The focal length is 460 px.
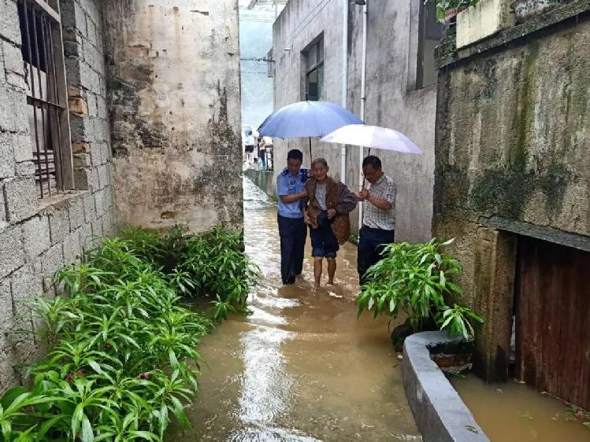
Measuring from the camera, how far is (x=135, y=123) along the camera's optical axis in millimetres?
5330

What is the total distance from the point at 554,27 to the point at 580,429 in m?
2.48

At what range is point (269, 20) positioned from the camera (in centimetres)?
3199

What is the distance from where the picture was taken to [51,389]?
2071mm

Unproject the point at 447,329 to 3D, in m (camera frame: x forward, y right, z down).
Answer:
(3.62, 1.21, 0.86)

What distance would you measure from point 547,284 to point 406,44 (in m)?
4.27

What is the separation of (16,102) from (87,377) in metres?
1.58

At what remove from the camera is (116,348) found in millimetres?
2602

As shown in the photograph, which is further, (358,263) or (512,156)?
(358,263)

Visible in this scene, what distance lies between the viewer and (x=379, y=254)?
16.6 feet

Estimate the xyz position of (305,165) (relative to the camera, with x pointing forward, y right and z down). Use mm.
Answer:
(11758, 264, -1435)

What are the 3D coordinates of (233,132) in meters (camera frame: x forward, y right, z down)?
(5.68, -0.77, -1.11)

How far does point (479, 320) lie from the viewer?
3378 millimetres

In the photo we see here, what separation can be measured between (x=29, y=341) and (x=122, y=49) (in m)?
3.76

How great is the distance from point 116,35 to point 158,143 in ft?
4.18

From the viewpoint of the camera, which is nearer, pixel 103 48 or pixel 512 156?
pixel 512 156

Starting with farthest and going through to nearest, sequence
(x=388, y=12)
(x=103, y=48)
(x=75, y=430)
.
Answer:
(x=388, y=12) > (x=103, y=48) > (x=75, y=430)

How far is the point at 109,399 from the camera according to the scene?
220 centimetres

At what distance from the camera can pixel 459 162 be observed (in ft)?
12.0

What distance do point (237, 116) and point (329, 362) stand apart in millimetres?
3233

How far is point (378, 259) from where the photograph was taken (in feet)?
17.2

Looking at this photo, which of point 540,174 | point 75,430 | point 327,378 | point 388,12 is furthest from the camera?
point 388,12

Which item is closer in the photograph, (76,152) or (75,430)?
(75,430)
